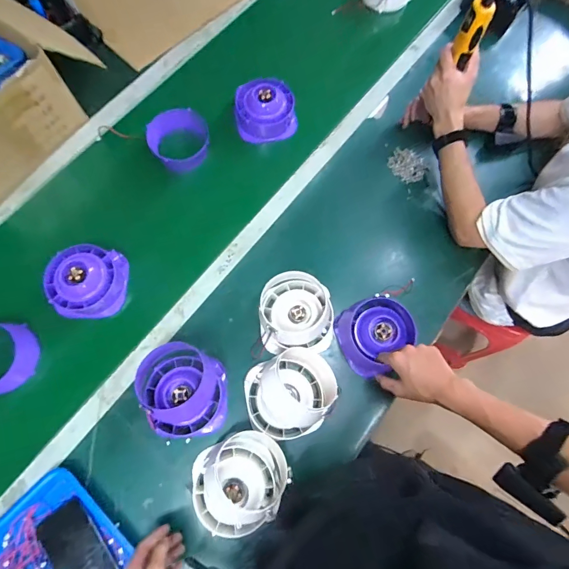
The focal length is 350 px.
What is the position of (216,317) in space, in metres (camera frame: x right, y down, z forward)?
(-0.129, 0.062, 0.672)

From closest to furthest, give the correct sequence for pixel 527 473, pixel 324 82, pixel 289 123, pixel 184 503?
pixel 527 473
pixel 184 503
pixel 289 123
pixel 324 82

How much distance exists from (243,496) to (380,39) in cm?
119.0

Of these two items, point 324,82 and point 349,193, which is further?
point 324,82

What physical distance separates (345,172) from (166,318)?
1.633 ft

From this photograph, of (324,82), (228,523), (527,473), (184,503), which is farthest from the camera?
(324,82)

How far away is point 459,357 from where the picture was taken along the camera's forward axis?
1316 mm

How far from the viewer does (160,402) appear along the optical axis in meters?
0.580

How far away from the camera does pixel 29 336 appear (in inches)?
25.47

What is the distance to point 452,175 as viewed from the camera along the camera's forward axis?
27.03 inches

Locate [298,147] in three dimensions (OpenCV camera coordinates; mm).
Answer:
(49, -474, 1227)

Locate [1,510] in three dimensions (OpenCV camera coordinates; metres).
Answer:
(-0.468, 0.373, 0.585)

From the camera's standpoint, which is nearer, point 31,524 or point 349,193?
point 31,524

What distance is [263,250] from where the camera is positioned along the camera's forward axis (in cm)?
73.6

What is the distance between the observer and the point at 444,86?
646 millimetres

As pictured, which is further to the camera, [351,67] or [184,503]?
[351,67]

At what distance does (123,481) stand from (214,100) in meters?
0.892

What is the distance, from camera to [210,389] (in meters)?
0.589

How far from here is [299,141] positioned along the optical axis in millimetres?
1220

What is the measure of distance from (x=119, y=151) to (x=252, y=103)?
32.5 centimetres

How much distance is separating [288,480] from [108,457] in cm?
31.8

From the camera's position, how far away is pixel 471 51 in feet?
1.997

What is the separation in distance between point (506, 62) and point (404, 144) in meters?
0.337
